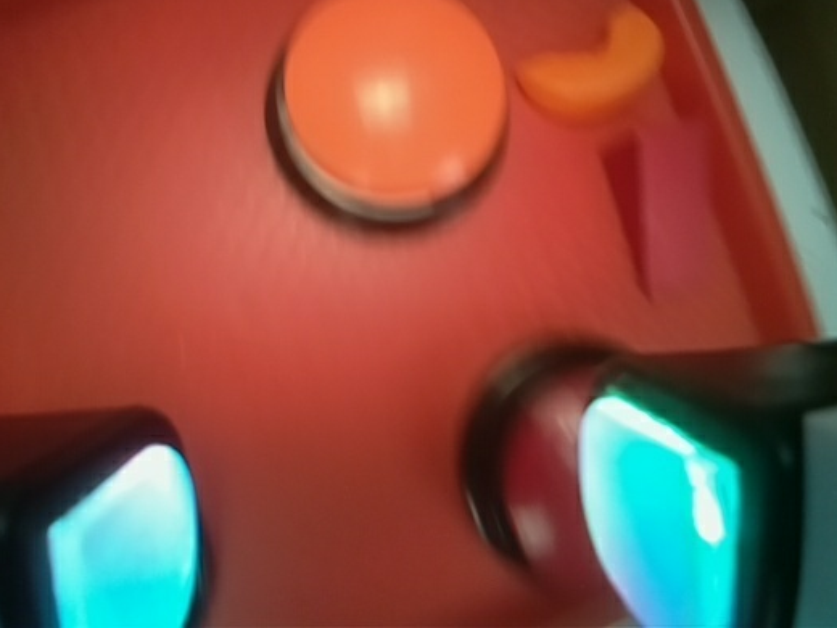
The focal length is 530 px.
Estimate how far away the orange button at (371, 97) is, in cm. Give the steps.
True size ~ 7.1 cm
Edges: (280, 97), (504, 97)
Apparent size = 504 - 280 = 224 px
Depth = focal length * true size / apparent size = 530 * 7.1 / 224 = 16.8 cm
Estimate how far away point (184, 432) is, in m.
0.181
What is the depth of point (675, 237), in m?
0.197
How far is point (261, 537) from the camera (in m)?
0.180
